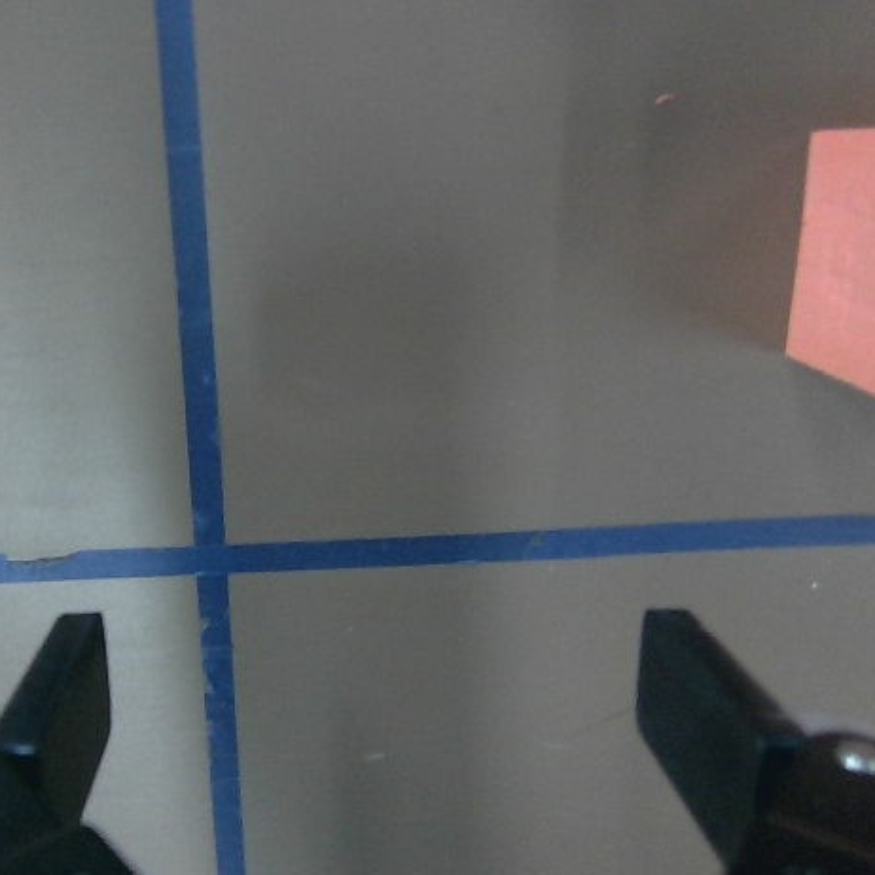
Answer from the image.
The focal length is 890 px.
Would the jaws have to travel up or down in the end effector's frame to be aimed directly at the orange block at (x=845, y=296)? The gripper should go up.
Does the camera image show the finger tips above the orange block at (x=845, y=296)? No.
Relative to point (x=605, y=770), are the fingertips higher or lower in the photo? In the photo, the fingertips appear higher than point (x=605, y=770).
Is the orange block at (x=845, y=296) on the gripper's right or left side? Easy: right.
